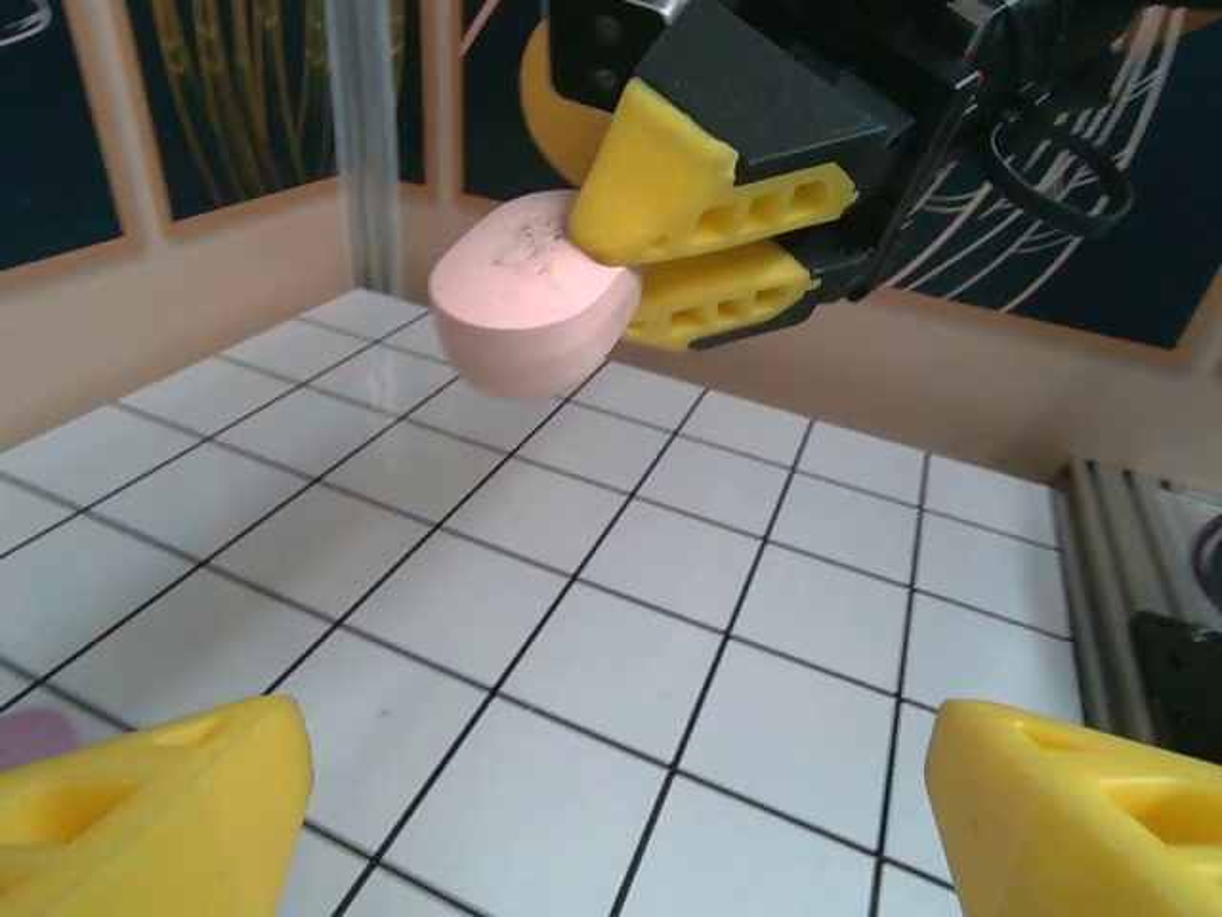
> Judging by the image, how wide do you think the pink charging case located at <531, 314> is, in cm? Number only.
3.7
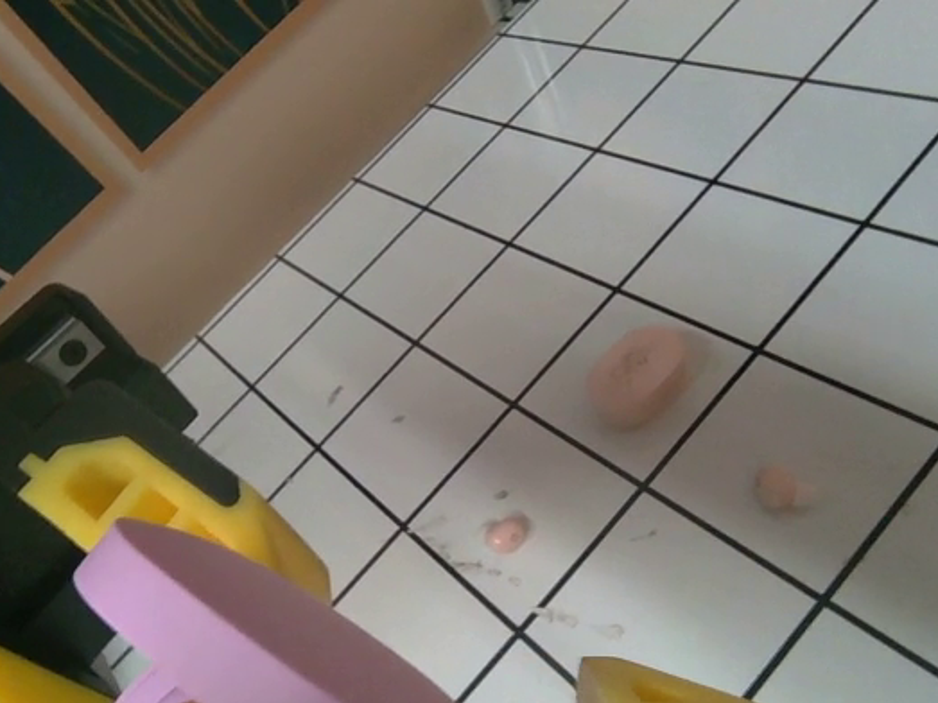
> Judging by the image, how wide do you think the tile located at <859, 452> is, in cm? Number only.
9.2
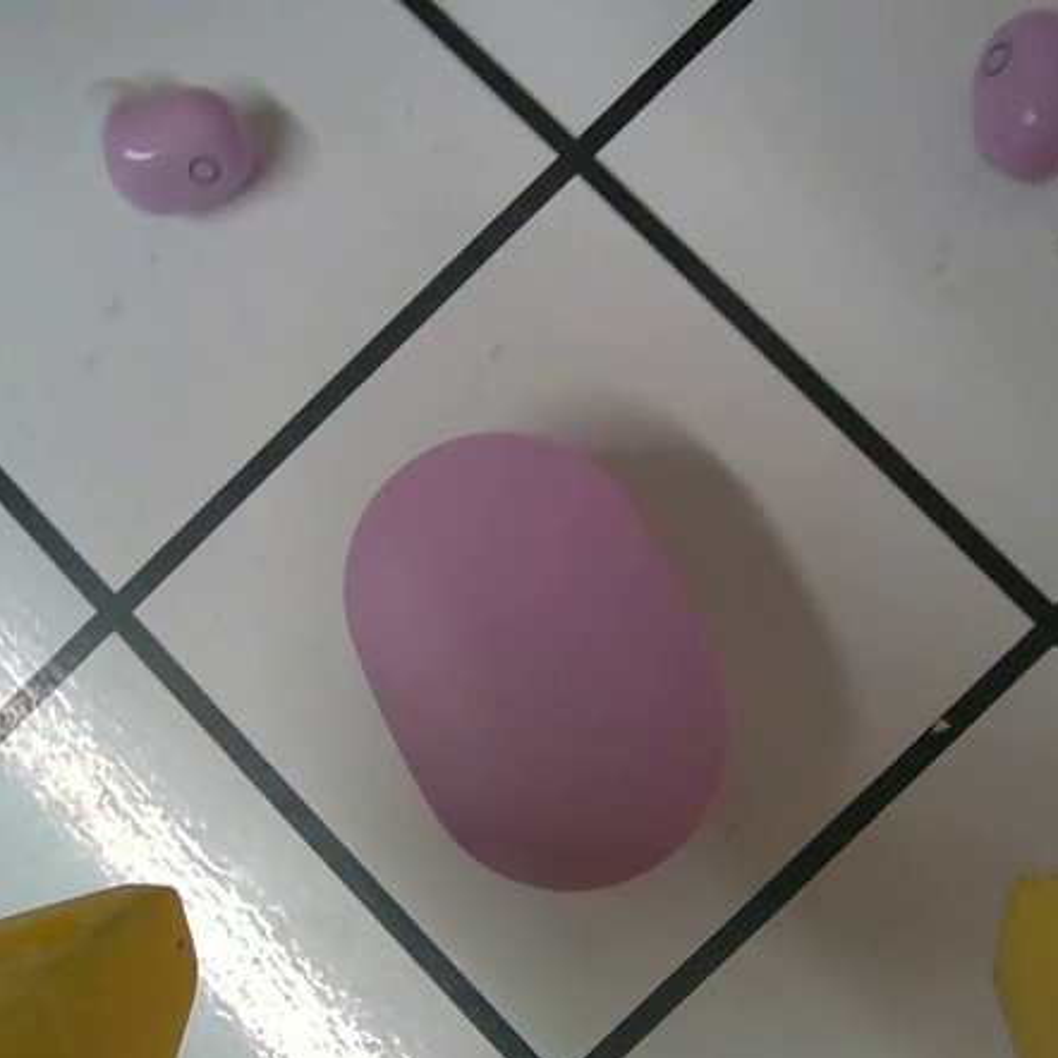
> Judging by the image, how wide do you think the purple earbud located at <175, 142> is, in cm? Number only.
2.1
